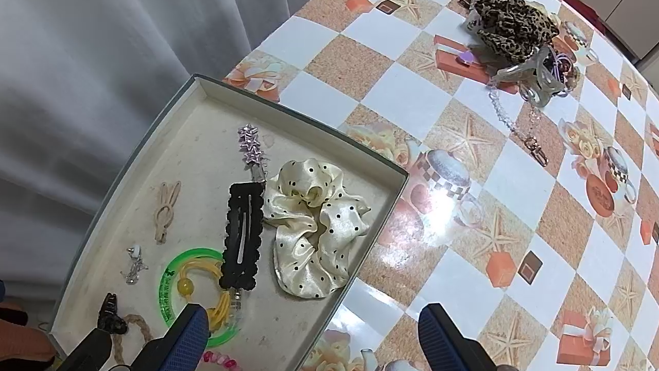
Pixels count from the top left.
Query: Hit the shallow beige tray at (x=190, y=144) sideways toward the farthest side edge of the frame. Which way is that, right or left?
Result: Right.
Query: To centre the shallow beige tray at (x=190, y=144) in the frame, would a left or right pan of the camera help?
Result: Left.
